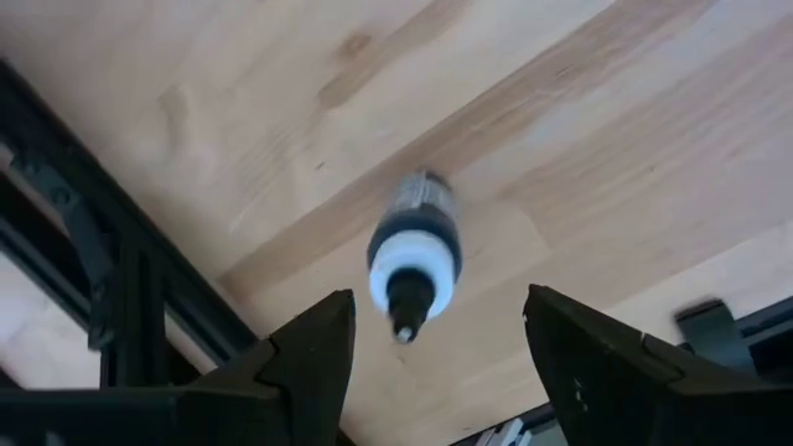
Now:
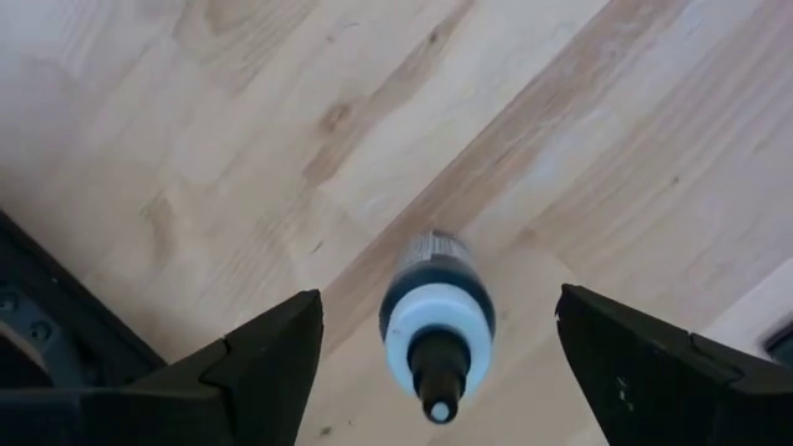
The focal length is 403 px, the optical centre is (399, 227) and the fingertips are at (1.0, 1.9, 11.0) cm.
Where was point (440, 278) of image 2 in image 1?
[424, 226]
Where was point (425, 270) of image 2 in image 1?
[413, 218]
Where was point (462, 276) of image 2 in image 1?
[442, 227]
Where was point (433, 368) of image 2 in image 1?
[405, 300]
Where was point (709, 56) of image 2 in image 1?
[717, 60]
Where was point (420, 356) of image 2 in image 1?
[396, 290]
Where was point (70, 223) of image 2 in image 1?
[85, 97]
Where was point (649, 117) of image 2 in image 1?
[647, 105]
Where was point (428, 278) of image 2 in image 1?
[414, 224]
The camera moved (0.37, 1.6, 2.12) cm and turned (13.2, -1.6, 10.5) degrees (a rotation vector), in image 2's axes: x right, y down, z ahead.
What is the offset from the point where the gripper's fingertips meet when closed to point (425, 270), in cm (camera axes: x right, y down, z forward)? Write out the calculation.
In image 1: (413, 218)
Lens distortion: small
Corrected for the turn = (413, 218) rotated by (-13.2, 1.6, -10.5) degrees = (431, 308)
Parallax in y = 308 - 270 = 38 px
Pixels from centre = 308 - 227 = 81 px
Depth = (focal length * move down - pixels from centre * move ahead) / parallax = (403 * 1.6 - 81 * 2.12) / 38 = (644.8 - 171.72) / 38 = 473.08 / 38 = 12.4 cm
Right of the camera = (x - centre x) * depth / focal length = (425 - 399) * 12.4 / 403 = 0.8 cm
Down from the camera = (y - centre y) * depth / focal length = (270 - 227) * 12.4 / 403 = 1.3 cm
From the fingertips = (right, down, depth) - fingertips = (0.8, 1.3, 12.4) - (1.0, 1.9, 11.0) = (-0.2, -0.6, 1.4) cm
Would the fingertips close on that exact spot? no
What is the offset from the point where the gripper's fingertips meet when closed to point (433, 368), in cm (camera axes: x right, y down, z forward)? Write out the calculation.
In image 1: (405, 300)
Lens distortion: small
Corrected for the turn = (405, 300) rotated by (-13.2, 1.6, -10.5) degrees = (440, 398)
Parallax in y = 398 - 368 = 30 px
Pixels from centre = 398 - 227 = 171 px
Depth = (focal length * move down - pixels from centre * move ahead) / parallax = (403 * 1.6 - 171 * 2.12) / 30 = (644.8 - 362.52) / 30 = 282.28 / 30 = 9.4 cm
Right of the camera = (x - centre x) * depth / focal length = (433 - 399) * 9.4 / 403 = 0.8 cm
Down from the camera = (y - centre y) * depth / focal length = (368 - 227) * 9.4 / 403 = 3.3 cm
From the fingertips = (right, down, depth) - fingertips = (0.8, 3.3, 9.4) - (1.0, 1.9, 11.0) = (-0.2, 1.4, -1.6) cm
Would the fingertips close on that exact spot? yes
